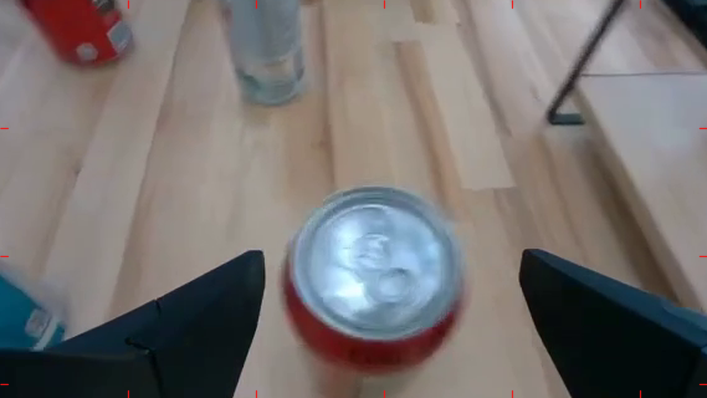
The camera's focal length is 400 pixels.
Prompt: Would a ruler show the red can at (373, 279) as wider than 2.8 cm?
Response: Yes

